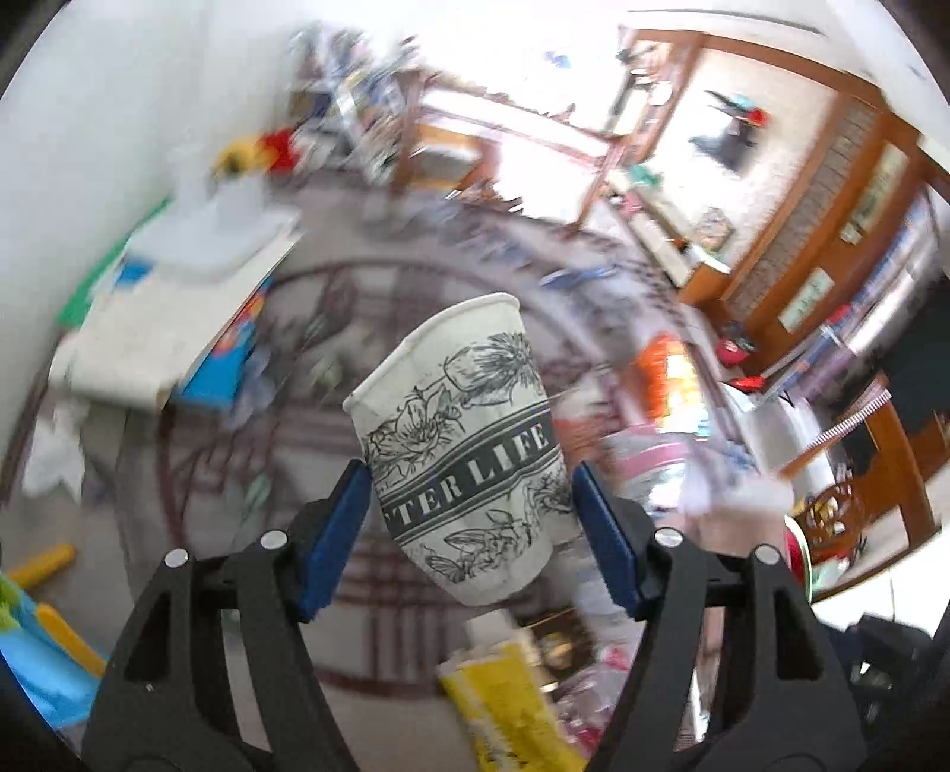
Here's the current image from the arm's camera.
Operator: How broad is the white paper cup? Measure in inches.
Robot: 2.3 in
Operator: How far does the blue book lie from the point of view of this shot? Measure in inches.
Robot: 9.6 in
